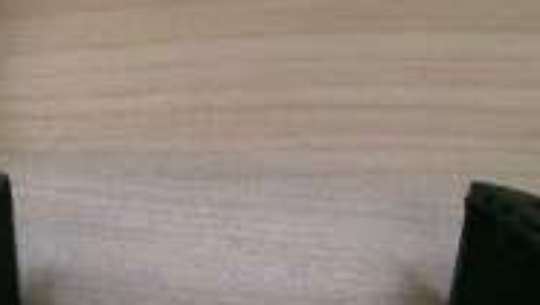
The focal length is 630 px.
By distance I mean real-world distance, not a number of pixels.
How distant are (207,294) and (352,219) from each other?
1.17 inches

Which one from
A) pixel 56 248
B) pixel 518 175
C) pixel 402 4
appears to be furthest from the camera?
pixel 402 4

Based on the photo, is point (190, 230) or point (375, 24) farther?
point (375, 24)

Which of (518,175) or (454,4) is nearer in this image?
(518,175)

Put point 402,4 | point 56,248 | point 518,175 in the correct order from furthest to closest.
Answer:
point 402,4 → point 518,175 → point 56,248

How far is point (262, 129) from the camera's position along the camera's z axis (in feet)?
0.405

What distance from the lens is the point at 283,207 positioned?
0.378 ft

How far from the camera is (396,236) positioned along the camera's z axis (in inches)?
4.53

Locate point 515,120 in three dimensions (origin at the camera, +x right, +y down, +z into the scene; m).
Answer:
(0.047, -0.006, 0.132)

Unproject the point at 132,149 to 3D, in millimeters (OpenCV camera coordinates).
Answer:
(-26, -1, 117)

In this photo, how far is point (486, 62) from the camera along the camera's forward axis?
0.139 m

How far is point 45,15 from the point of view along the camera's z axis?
0.433 feet

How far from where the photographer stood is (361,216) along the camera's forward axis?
0.381 feet

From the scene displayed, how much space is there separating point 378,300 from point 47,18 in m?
0.088

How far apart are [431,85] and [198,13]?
0.165 ft

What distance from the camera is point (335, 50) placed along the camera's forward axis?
0.446ft

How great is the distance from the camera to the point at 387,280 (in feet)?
0.362

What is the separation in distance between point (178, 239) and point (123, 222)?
0.010 metres

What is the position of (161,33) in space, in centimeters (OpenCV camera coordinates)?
(-2.3, -2.5, 13.3)

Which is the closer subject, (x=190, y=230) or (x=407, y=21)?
(x=190, y=230)

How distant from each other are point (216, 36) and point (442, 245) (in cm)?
6.1

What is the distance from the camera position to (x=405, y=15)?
14.4 centimetres
